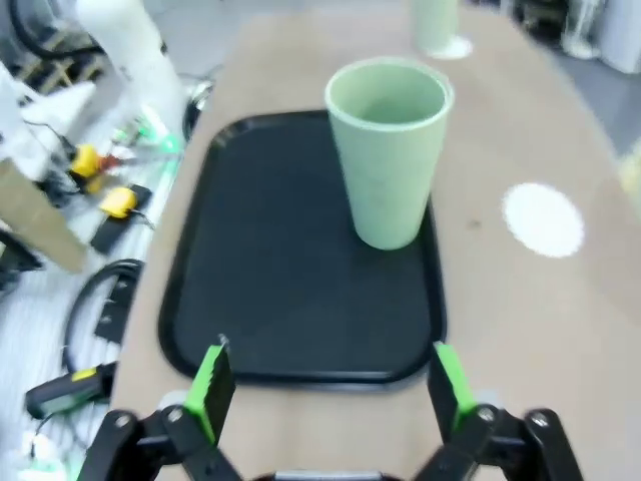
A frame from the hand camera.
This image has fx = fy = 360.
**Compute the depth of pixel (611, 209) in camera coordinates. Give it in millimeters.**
338 millimetres.

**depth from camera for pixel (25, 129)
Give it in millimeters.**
The camera is 760 millimetres from pixel (25, 129).

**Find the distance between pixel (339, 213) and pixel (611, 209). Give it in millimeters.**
333 millimetres or so.

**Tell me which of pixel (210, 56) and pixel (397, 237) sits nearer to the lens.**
Looks like pixel (397, 237).

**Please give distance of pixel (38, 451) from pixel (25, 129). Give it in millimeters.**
The distance is about 884 millimetres.

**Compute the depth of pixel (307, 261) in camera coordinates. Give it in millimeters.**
Pixel (307, 261) sits about 353 millimetres away.

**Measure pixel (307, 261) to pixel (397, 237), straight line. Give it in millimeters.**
~89 millimetres

